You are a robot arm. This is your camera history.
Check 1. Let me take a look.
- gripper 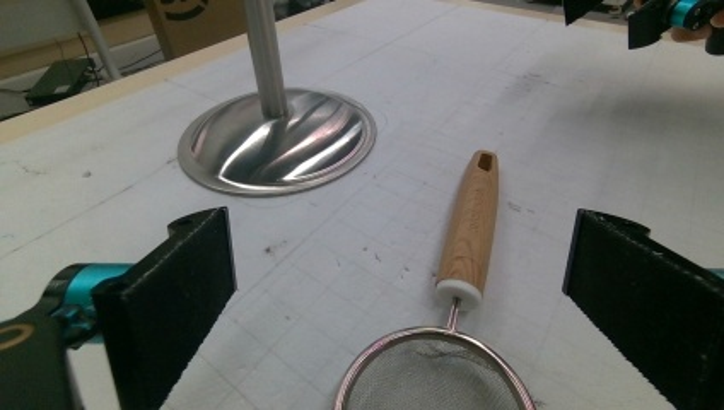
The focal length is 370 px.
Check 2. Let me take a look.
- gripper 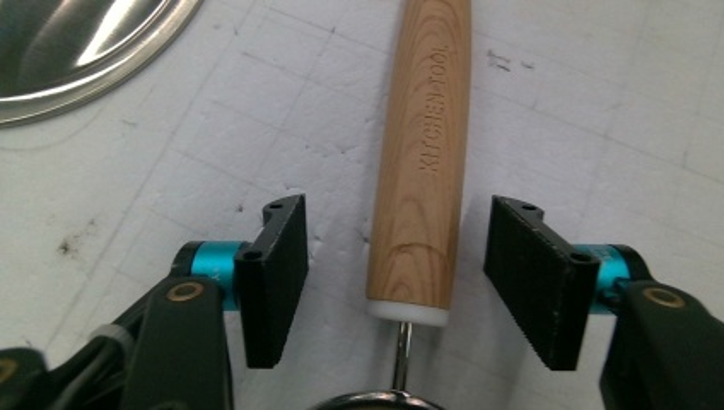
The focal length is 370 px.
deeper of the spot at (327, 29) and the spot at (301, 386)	the spot at (327, 29)
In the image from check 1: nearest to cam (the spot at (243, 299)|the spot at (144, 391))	the spot at (144, 391)
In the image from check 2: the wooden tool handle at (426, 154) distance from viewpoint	0.095 meters
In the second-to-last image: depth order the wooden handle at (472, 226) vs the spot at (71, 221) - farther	the spot at (71, 221)
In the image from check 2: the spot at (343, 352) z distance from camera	0.103 meters
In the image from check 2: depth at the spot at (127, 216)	0.112 meters
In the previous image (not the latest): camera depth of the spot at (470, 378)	0.151 meters
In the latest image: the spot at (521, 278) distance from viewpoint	0.078 meters
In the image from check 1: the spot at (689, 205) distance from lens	0.227 meters
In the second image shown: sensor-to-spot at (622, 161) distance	0.114 meters
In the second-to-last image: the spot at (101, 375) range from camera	0.151 meters
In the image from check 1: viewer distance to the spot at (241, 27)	1.728 meters
